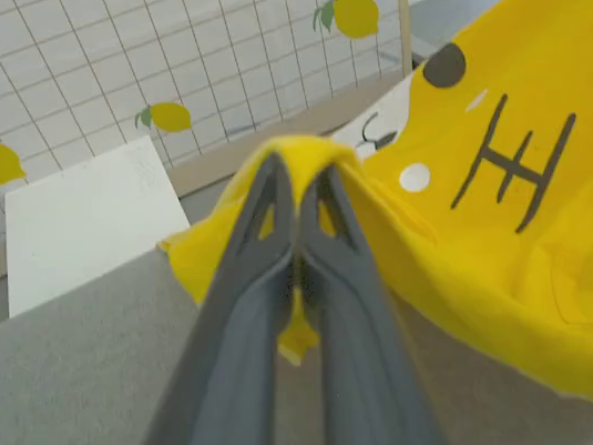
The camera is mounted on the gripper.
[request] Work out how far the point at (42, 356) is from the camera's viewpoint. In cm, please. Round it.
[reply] around 30 cm
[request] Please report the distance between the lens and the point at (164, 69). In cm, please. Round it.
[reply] around 75 cm
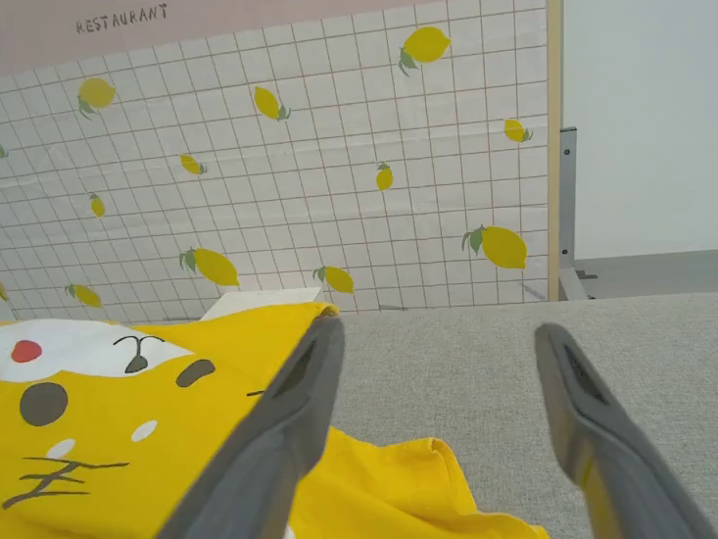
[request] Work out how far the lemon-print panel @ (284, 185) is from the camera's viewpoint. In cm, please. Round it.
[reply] around 92 cm
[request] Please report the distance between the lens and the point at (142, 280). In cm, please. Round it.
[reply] around 111 cm
